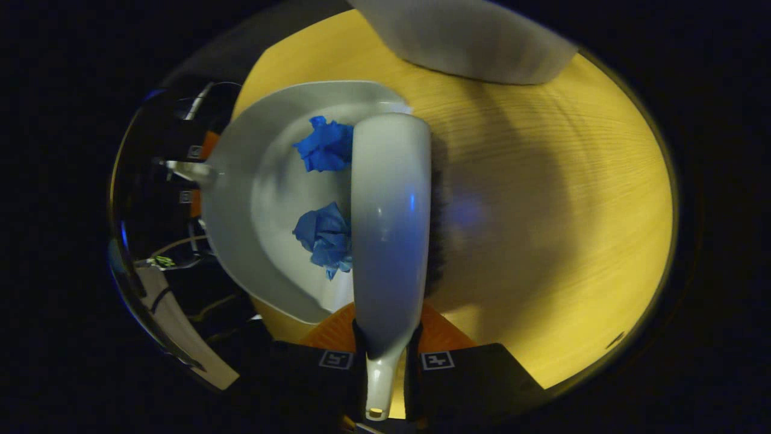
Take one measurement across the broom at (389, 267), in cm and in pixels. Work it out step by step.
Actual size ~ 3.5 cm
Opposite edges: (353, 267), (426, 267)
Apparent size = 426 - 353 = 73 px
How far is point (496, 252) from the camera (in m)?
0.113
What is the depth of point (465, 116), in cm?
10.0
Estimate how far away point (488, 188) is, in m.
0.106
